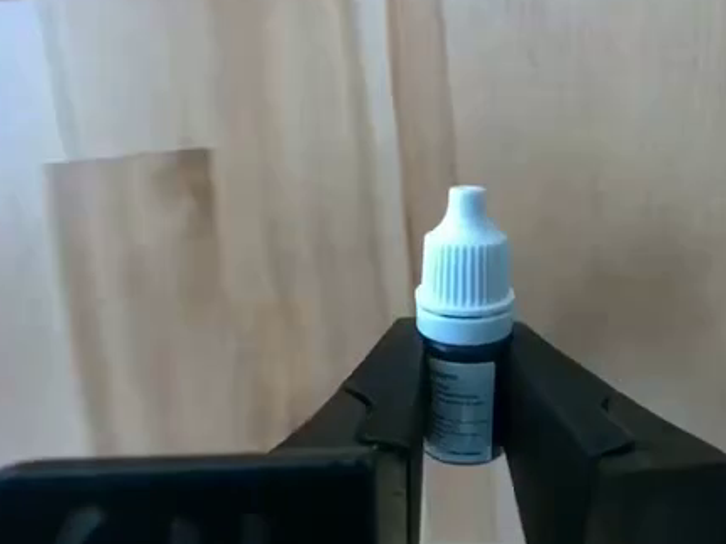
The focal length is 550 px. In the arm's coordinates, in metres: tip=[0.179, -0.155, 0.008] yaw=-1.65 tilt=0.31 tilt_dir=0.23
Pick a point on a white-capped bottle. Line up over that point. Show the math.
White-capped bottle: at (465, 327)
Where the gripper would land: (473, 352)
Error right in the picture ≈ -0.001 m
Error up in the picture ≈ 0.008 m
Picture right, in the arm's axes = (cos(yaw), sin(yaw)) = (cos(-1.65), sin(-1.65)) = (-0.079, -0.997)
Picture up, in the arm's axes = (-sin(yaw), cos(yaw)) = (0.997, -0.079)
Move = error right × picture right + error up × picture up = -0.001 × (-0.079, -0.997) + 0.008 × (0.997, -0.079) = (0.008, 0.000) m
Goal = tip + move = (0.179, -0.155) + (0.008, 0.000) = (0.187, -0.155) m
Distance to move = √(0.008² + 0.000²) = 0.008 m
Lined up already (within 0.02 m)? 0.008 < 0.02, so yes
